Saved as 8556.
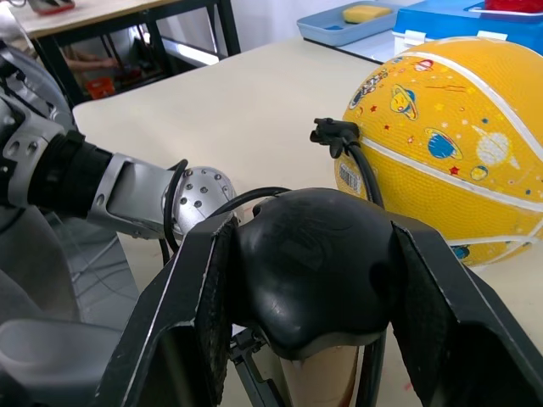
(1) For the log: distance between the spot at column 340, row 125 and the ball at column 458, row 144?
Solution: 71 mm.
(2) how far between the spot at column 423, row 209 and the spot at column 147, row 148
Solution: 418 mm.
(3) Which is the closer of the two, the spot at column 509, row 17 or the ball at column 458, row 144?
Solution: The ball at column 458, row 144.
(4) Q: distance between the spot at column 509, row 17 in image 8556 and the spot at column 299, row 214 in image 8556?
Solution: 540 mm.
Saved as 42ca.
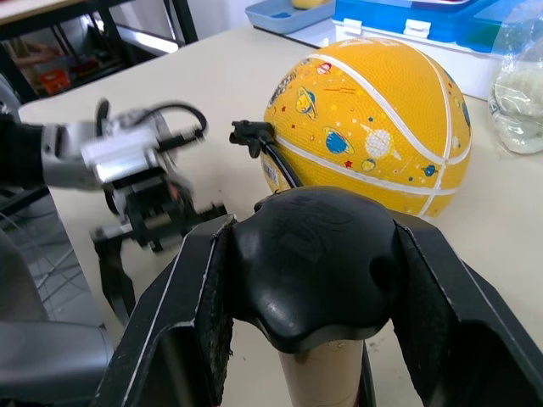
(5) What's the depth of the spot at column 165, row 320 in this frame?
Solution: 58 mm.
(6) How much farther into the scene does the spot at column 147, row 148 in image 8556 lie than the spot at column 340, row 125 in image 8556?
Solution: 284 mm.
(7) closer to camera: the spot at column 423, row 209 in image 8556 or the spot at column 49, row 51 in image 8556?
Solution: The spot at column 423, row 209 in image 8556.
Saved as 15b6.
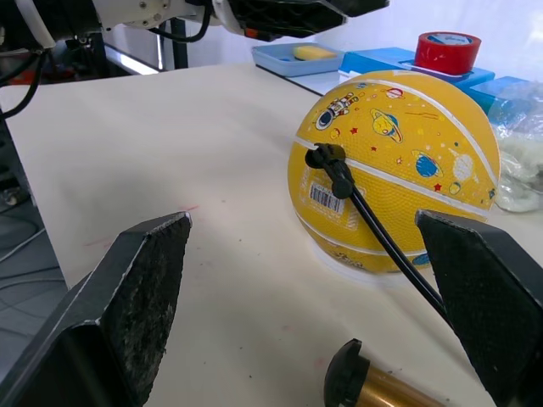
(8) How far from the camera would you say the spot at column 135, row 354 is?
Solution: 65 mm.
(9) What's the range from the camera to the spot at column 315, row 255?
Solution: 315 mm.
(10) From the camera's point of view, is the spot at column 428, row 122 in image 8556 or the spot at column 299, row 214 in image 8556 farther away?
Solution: The spot at column 428, row 122 in image 8556.
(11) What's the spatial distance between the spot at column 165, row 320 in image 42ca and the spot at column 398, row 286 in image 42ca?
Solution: 49 mm.
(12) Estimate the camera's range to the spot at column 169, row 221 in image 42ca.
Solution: 267 mm.
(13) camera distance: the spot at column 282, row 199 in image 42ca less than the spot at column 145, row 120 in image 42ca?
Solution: Yes.
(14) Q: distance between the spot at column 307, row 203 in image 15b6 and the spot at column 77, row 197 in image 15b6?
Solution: 262 mm.
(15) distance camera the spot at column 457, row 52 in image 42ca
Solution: 445 mm.
